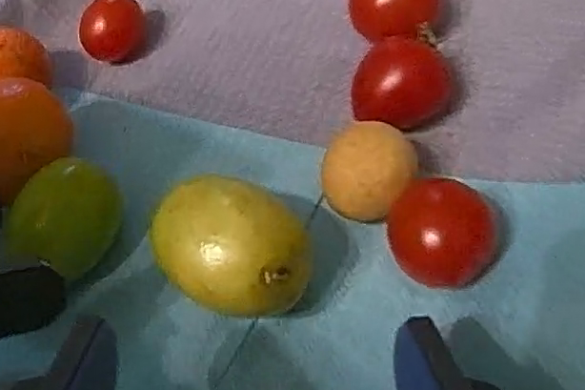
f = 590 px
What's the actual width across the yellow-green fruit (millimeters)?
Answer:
44 mm.
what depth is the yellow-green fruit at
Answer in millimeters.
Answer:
136 mm.
